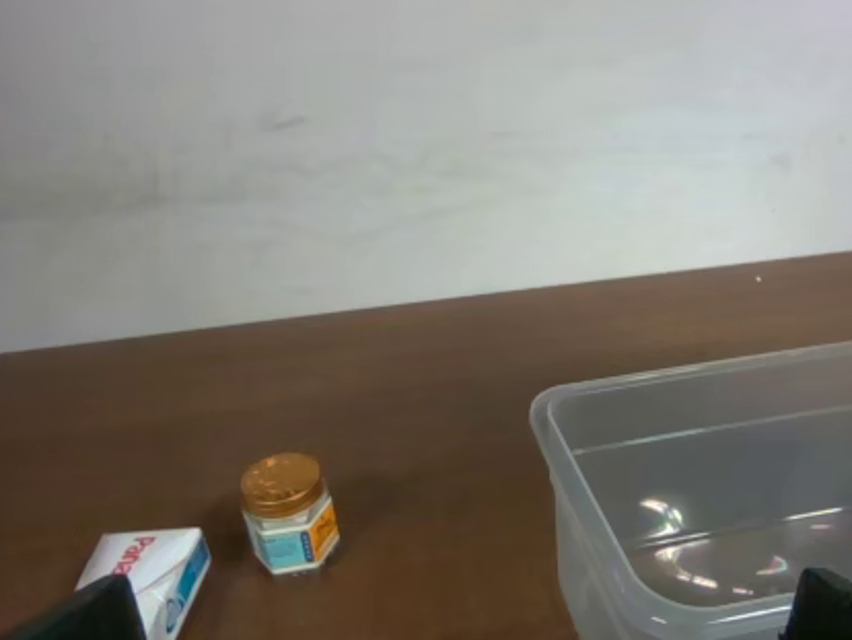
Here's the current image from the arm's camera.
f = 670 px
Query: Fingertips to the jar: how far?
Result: ~0.241 metres.
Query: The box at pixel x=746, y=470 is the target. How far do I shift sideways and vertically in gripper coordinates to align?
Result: Right by 0.133 metres, down by 0.112 metres.
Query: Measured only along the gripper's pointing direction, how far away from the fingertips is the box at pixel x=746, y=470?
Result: ~0.198 metres.
